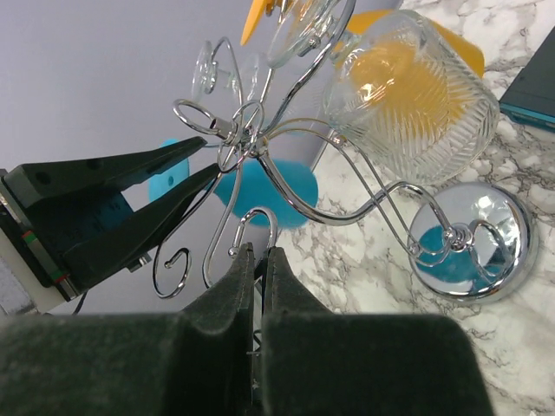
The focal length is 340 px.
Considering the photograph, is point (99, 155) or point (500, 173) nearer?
point (500, 173)

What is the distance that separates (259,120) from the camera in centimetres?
22.0

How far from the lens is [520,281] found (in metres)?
0.36

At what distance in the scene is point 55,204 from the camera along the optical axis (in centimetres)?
18.8

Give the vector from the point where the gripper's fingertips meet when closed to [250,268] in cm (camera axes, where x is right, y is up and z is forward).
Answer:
(-0.4, 0.0, -3.2)

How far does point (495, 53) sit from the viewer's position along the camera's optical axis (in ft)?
1.46

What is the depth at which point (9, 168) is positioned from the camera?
50.3 cm

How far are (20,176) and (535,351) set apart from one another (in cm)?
44.6

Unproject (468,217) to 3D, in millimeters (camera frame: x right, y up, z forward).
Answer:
(224, -9, 401)

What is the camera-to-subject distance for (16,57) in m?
0.46

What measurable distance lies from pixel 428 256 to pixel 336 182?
0.24m

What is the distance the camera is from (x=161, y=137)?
1.925 feet

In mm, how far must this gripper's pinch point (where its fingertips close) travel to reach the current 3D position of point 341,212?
459

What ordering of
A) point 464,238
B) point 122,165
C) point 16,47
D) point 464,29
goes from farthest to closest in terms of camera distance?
point 464,29, point 16,47, point 464,238, point 122,165

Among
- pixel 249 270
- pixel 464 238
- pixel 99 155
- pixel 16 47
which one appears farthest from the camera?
pixel 99 155

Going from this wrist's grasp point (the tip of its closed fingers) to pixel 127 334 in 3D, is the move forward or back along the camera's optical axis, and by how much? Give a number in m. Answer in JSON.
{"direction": "back", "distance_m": 0.115}

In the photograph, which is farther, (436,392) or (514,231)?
(514,231)

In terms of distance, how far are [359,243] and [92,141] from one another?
1.504ft

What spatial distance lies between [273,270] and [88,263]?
120 mm

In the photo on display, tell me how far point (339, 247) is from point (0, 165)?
53.5 cm

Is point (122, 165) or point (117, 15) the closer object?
point (122, 165)

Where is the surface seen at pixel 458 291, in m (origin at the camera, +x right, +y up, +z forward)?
(0.208, -0.095, 0.393)

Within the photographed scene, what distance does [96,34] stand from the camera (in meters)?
0.49

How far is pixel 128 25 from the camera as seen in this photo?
1.637ft

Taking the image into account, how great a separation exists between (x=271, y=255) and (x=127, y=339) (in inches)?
3.87

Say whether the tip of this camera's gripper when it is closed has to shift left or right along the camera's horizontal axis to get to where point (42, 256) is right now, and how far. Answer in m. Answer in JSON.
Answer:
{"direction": "left", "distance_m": 0.118}

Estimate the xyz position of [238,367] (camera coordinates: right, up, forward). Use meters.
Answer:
(-0.010, -0.038, 0.081)
